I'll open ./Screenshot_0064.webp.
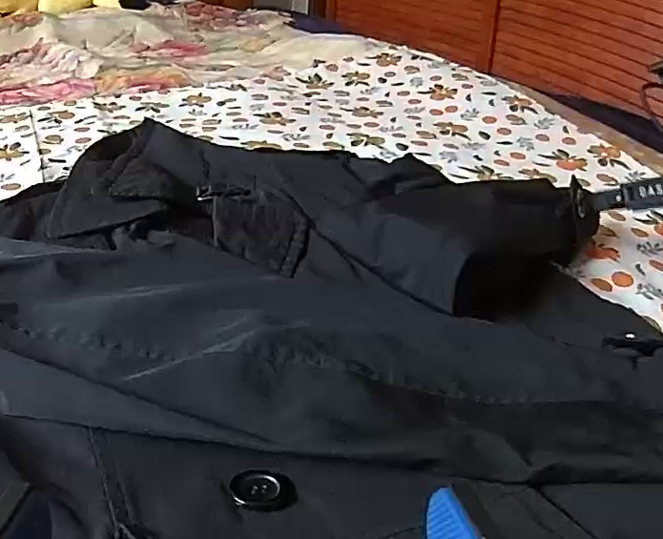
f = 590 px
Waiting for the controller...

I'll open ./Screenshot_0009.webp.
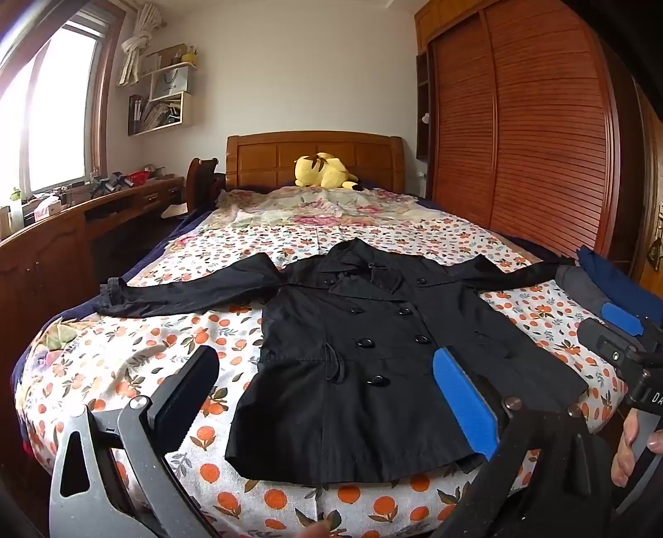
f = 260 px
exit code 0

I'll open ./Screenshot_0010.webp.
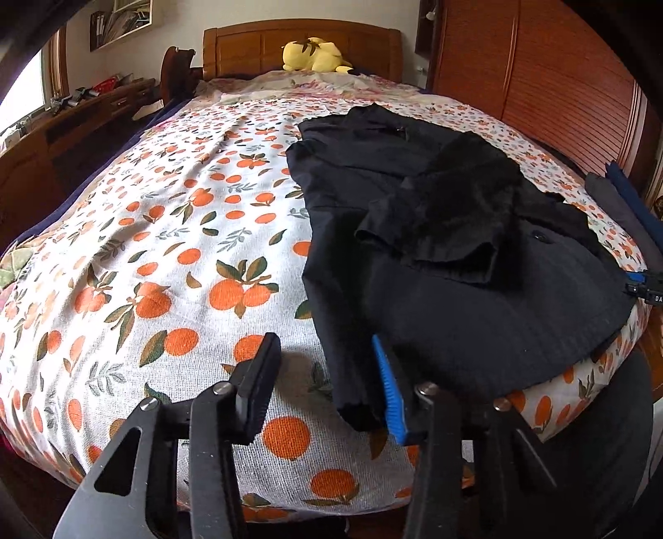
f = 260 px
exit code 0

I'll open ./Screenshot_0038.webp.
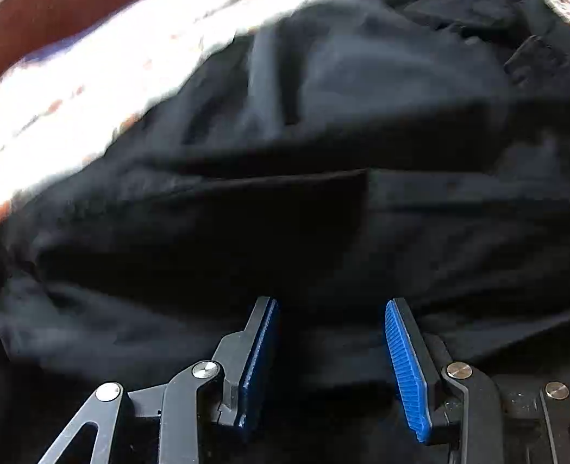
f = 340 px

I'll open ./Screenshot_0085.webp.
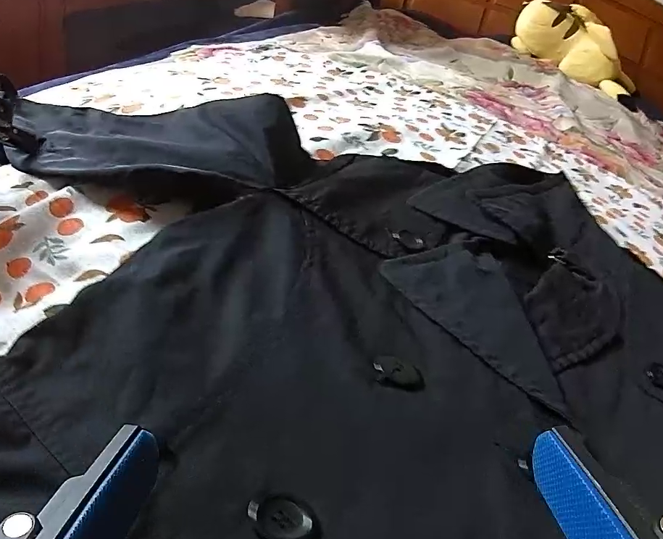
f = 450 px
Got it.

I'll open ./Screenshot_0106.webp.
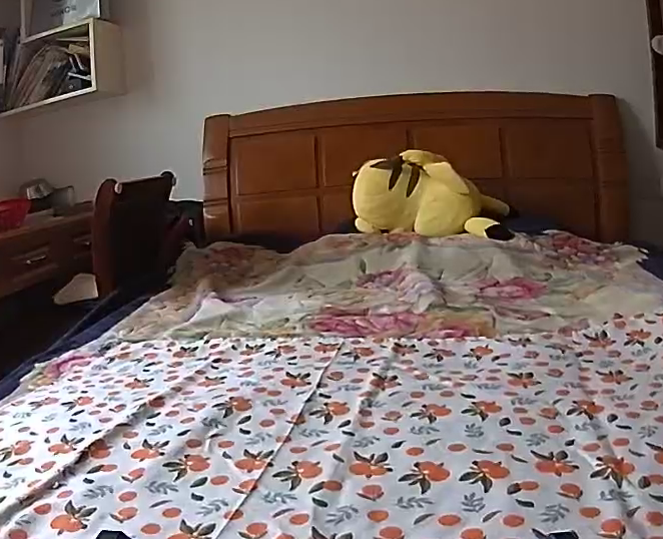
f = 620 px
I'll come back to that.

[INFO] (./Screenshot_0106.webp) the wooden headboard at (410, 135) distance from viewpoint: 201 centimeters
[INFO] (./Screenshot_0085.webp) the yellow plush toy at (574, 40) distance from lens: 130 centimeters
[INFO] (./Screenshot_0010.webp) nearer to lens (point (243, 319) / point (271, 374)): Point (271, 374)
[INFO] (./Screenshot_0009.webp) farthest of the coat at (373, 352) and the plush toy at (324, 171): The plush toy
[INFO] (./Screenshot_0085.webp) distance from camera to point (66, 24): 91 centimeters
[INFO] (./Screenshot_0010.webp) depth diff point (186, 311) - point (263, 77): -95 centimeters
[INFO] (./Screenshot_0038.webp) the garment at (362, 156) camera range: 13 centimeters
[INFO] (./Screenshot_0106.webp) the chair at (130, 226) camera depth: 159 centimeters
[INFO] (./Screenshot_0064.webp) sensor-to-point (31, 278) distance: 33 centimeters
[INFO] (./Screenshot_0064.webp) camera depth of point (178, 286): 36 centimeters
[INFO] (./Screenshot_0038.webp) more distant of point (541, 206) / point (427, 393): Point (541, 206)
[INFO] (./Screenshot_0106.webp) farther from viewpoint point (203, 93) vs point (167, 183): Point (203, 93)
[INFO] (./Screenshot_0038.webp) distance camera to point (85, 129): 22 centimeters
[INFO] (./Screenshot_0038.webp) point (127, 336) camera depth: 12 centimeters
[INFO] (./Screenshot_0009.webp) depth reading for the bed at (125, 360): 29 centimeters
